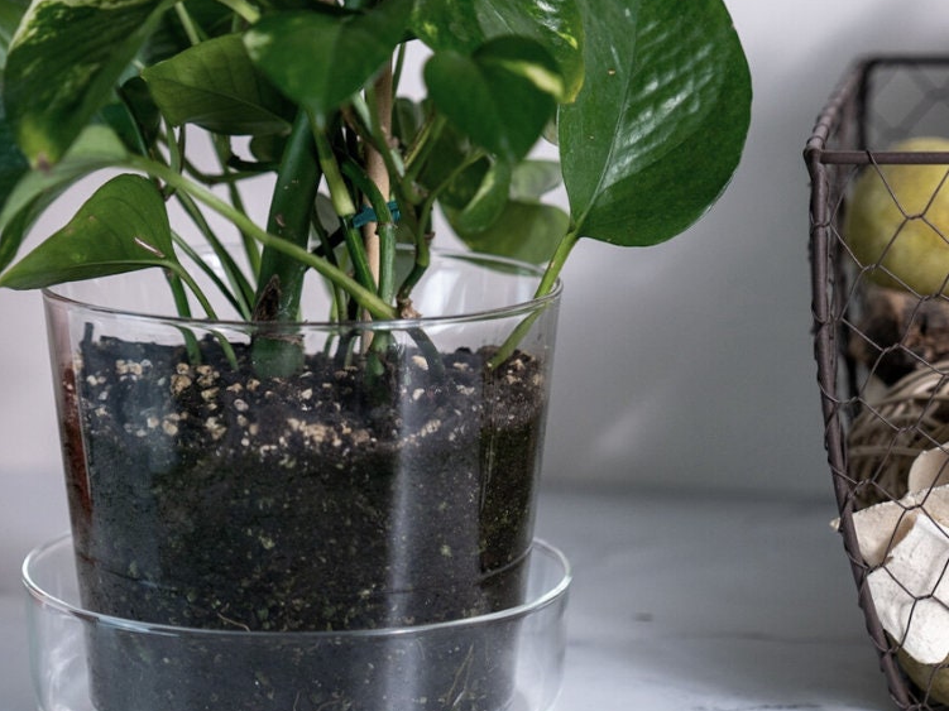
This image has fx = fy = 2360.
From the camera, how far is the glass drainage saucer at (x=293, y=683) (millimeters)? 686 millimeters.
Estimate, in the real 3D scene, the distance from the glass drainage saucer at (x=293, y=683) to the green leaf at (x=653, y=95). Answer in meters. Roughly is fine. 0.20 meters.
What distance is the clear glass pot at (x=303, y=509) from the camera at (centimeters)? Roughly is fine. 68 centimeters.
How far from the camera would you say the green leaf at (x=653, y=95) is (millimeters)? 680 millimeters.
